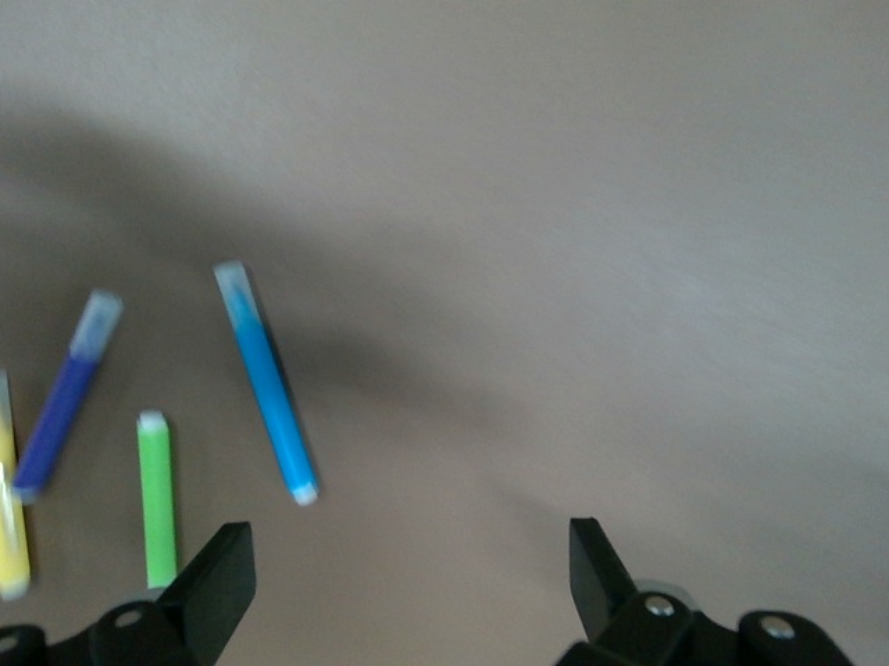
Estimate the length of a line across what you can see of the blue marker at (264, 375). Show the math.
True size ≈ 13.5 cm
Opposite edges: (227, 263), (308, 503)
Size in the image = sqrt((308 - 227)^2 + (503 - 263)^2) = 253 px
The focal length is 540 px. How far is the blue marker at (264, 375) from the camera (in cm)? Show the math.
Depth = focal length * true size / size in the image = 540 * 13.5 / 253 = 28.8 cm
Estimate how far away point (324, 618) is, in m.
0.308
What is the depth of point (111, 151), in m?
0.279
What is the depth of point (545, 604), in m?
0.295
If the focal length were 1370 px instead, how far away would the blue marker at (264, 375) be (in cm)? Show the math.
Depth = focal length * true size / size in the image = 1370 * 13.5 / 253 = 73.1 cm
